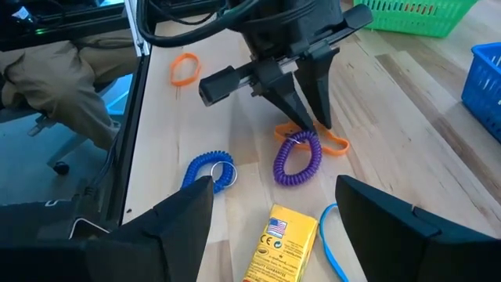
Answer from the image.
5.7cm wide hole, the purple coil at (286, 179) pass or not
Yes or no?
Yes.

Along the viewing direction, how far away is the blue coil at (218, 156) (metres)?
~0.253m.

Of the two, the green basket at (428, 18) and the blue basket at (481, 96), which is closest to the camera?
The blue basket.

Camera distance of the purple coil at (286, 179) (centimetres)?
~23.0cm.

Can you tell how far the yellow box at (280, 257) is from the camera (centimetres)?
~18.3cm.

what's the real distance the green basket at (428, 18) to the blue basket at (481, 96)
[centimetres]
~15.4cm.

